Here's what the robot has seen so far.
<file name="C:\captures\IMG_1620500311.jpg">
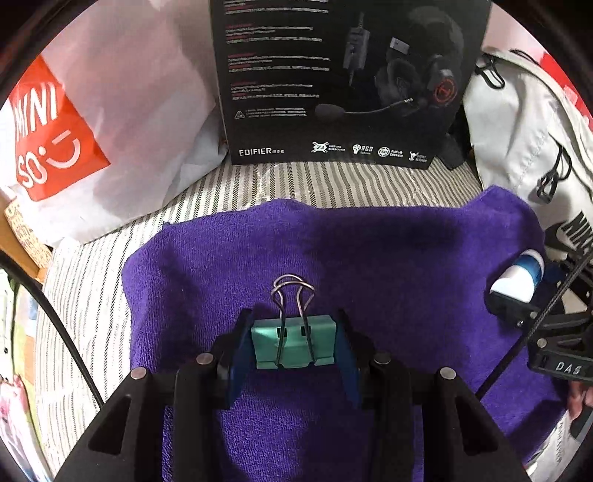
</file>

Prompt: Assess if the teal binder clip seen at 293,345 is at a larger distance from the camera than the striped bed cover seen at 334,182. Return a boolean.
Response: False

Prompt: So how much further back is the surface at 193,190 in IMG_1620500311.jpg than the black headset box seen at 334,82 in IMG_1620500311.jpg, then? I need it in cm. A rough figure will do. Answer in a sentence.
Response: That's about 5 cm.

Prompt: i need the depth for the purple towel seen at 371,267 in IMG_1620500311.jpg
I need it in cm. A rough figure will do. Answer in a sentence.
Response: I'd say 14 cm.

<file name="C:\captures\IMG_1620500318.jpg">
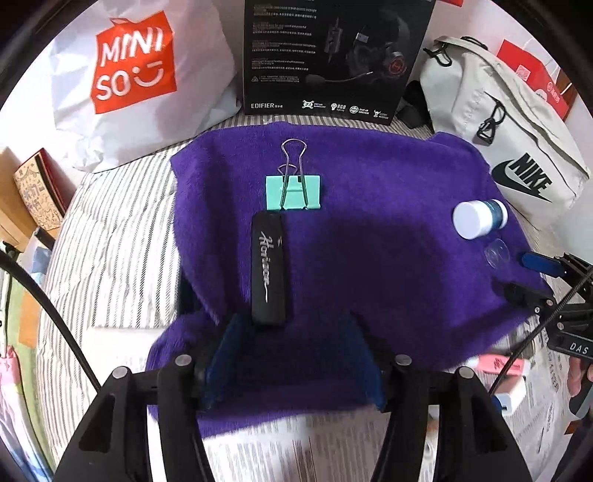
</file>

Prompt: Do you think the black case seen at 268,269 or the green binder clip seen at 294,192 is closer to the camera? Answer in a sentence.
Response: The black case is closer to the camera.

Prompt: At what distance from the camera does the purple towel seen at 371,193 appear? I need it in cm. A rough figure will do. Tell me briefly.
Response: About 19 cm from the camera.

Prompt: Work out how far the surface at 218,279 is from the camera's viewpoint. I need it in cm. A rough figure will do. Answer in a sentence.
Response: I'd say 13 cm.

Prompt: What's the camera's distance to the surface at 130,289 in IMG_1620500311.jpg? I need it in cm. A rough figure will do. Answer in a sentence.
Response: The surface at 130,289 in IMG_1620500311.jpg sits about 10 cm away.

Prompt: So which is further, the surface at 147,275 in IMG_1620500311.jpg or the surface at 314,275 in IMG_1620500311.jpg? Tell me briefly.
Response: the surface at 314,275 in IMG_1620500311.jpg

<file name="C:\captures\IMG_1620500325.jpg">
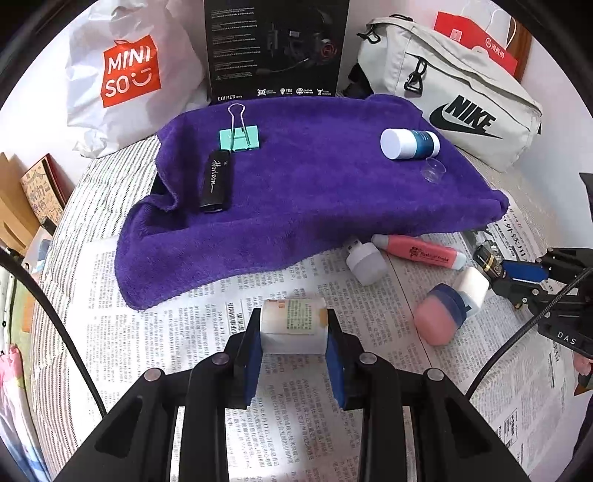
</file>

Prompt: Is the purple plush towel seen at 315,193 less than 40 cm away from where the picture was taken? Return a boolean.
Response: True

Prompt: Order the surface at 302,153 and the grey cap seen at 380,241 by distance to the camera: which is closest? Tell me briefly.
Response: Closer: the grey cap seen at 380,241

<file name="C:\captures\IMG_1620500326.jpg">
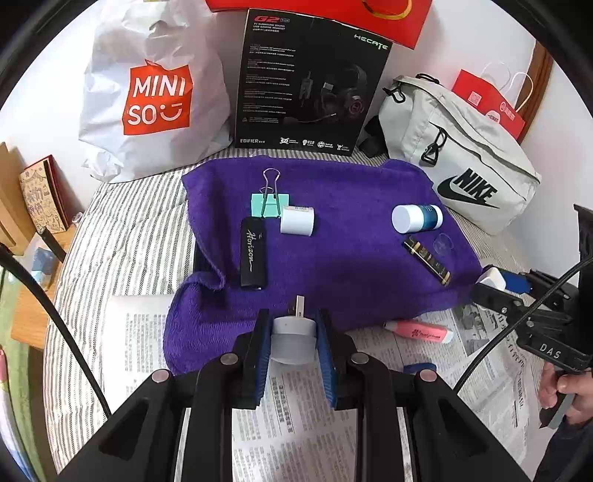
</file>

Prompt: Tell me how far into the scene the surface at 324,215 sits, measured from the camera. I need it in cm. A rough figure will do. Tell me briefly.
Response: Estimated at 27 cm.

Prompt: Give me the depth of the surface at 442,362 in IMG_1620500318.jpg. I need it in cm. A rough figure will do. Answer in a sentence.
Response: The surface at 442,362 in IMG_1620500318.jpg sits about 12 cm away.

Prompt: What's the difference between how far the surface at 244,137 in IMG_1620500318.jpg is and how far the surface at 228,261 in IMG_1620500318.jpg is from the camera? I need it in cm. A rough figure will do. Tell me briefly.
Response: Around 3 cm deeper.

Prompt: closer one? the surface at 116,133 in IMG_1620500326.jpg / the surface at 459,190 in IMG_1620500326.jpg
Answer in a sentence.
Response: Pretty sure it's the surface at 116,133 in IMG_1620500326.jpg.

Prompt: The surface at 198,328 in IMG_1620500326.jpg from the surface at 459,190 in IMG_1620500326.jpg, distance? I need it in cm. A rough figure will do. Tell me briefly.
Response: Estimated: 43 cm.

